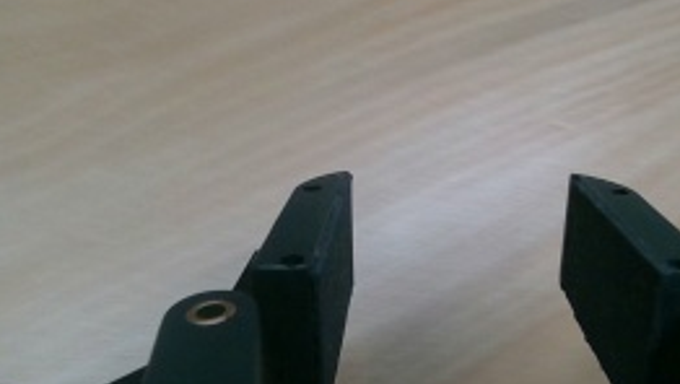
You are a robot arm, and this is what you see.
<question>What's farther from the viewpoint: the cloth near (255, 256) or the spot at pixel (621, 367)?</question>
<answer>not in this picture</answer>
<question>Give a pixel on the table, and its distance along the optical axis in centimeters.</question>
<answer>(115, 71), 17.5 centimetres</answer>
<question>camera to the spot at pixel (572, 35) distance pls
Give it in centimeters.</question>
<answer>18.5</answer>
